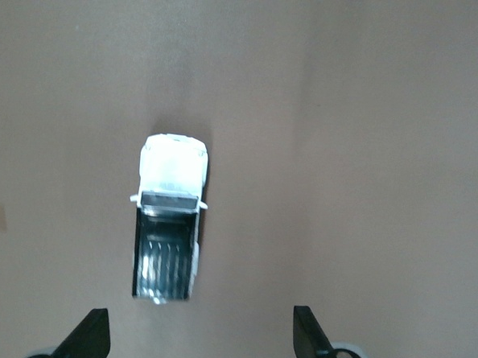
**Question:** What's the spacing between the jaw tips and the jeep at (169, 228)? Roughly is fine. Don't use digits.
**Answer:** Eight centimetres.

